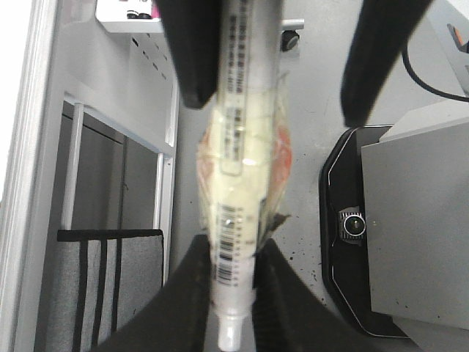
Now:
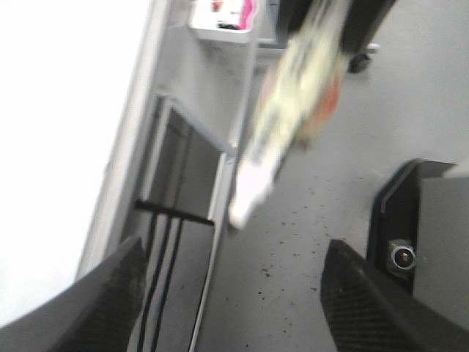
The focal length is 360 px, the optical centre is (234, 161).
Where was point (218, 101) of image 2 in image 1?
[143, 99]
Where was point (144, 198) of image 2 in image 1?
[68, 226]
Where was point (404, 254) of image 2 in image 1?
[355, 221]
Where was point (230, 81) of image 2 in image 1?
[154, 75]
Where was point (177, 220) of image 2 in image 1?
[114, 241]
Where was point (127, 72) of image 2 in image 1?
[11, 86]
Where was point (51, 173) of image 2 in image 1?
out of view
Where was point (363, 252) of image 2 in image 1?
[317, 226]
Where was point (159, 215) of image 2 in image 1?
[89, 242]
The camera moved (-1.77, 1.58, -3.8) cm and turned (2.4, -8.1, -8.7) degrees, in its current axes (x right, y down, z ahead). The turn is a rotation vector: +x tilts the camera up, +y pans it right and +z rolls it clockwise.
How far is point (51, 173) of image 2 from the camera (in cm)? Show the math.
In image 1: out of view, so can't triangulate
Depth by eye ≈ 28.3 cm
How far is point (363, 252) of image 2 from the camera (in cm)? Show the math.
In image 1: (317, 226)
Lens distortion: small
With the camera's turn undone = (317, 226) rotated by (-2.4, 8.1, 8.7) degrees = (361, 261)
Disparity in y = 261 − 252 = 9 px, too small to triangulate
Depth by eye ≈ 99.6 cm
